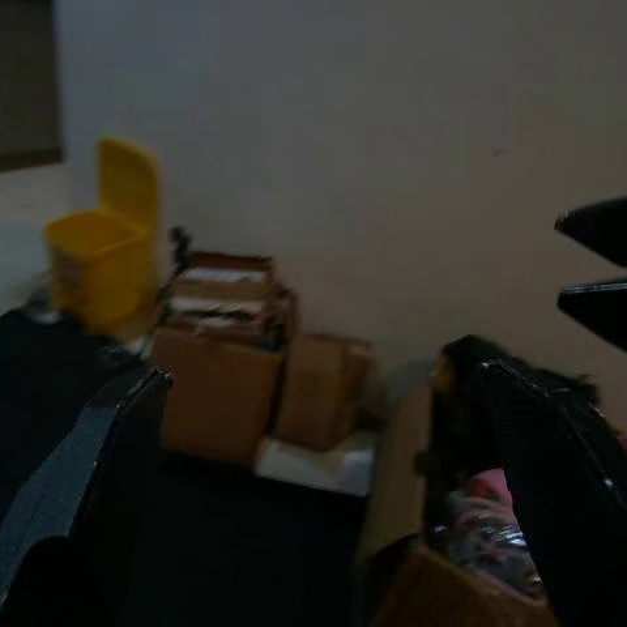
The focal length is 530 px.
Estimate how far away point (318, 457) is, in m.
1.002
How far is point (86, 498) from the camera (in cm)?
6.9
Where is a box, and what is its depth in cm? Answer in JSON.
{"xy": [327, 369], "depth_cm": 97.7}
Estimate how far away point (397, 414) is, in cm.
92.6
